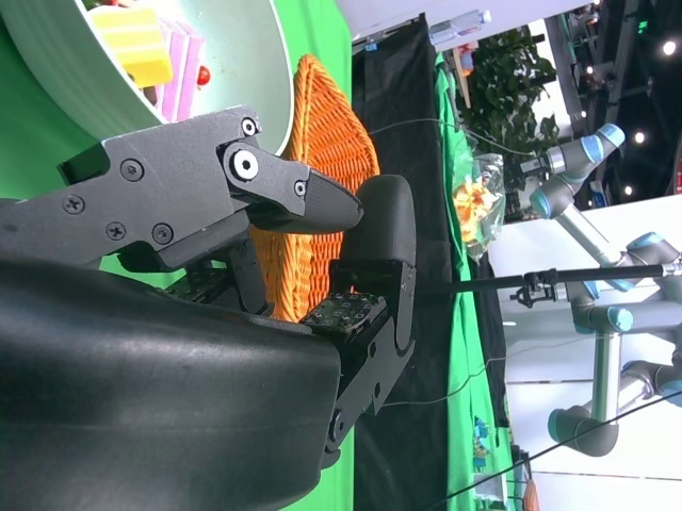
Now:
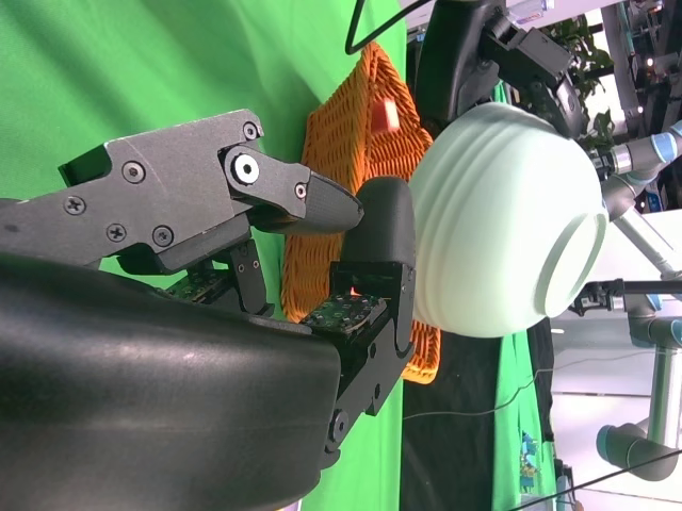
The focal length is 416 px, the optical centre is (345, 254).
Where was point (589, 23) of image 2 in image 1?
[532, 34]
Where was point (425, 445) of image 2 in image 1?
[384, 435]
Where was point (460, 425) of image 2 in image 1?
[416, 413]
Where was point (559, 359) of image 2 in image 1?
[511, 349]
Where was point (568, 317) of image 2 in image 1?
[519, 310]
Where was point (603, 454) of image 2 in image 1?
[554, 436]
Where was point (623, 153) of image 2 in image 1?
[557, 155]
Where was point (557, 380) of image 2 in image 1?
[510, 369]
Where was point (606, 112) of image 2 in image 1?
[551, 116]
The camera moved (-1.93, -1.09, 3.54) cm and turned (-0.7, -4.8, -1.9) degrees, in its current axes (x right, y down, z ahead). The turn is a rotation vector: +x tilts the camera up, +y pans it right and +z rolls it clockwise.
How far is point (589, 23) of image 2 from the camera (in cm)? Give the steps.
Match in image 1: (532, 34)
Lens distortion: small
With the camera's turn undone = (532, 34) rotated by (0.7, 4.8, 1.9) degrees = (585, 25)
Disparity in x = 585 - 589 = -4 px, too small to triangulate
Depth by eye ~ 430.3 cm
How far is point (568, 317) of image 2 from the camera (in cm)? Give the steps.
Match in image 1: (519, 310)
Lens distortion: small
With the camera's turn undone = (519, 310) rotated by (0.7, 4.8, 1.9) degrees = (559, 313)
Disparity in x = 559 - 568 = -9 px, too small to triangulate
Depth by eye ~ 155.3 cm
